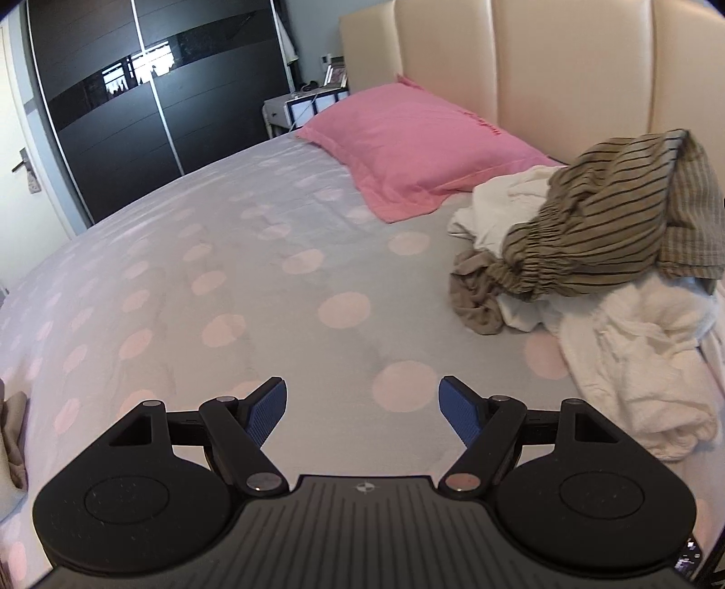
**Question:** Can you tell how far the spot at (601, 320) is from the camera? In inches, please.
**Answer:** 11.4 in

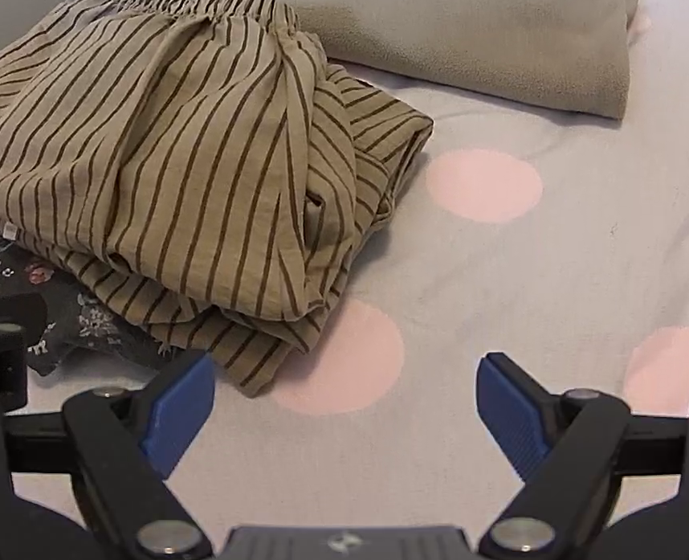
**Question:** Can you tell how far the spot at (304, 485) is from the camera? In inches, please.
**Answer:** 10.6 in

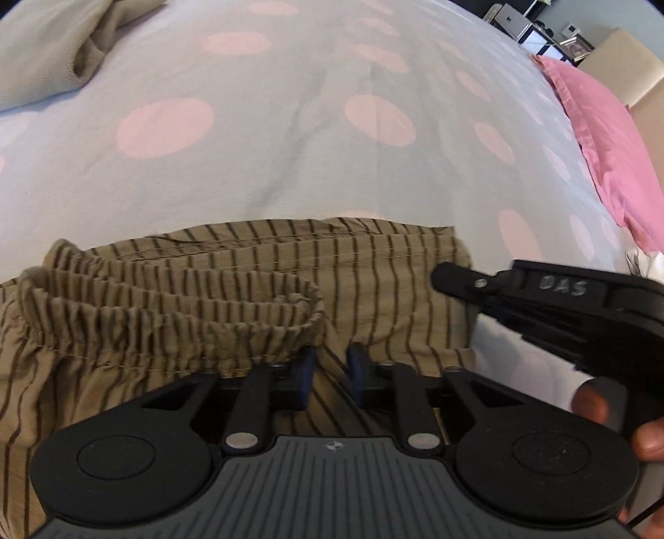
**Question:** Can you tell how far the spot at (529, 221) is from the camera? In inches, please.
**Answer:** 12.0 in

